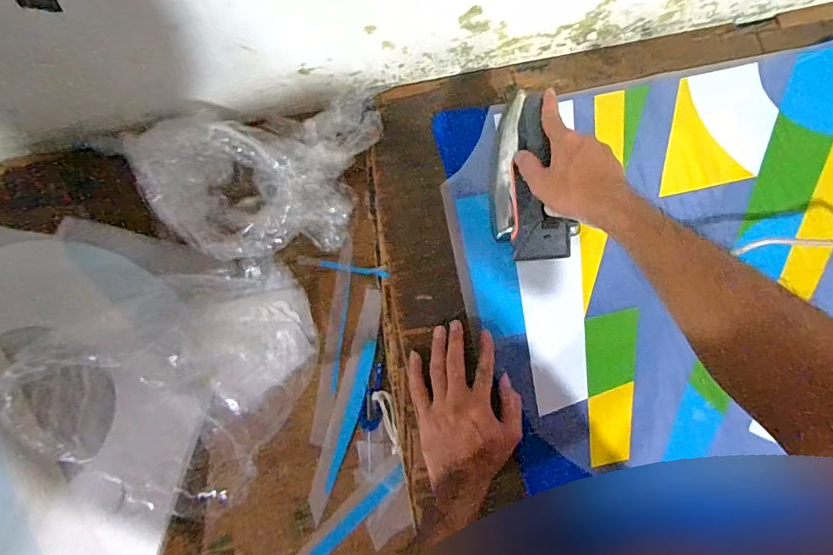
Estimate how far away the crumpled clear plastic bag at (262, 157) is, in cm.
54.4
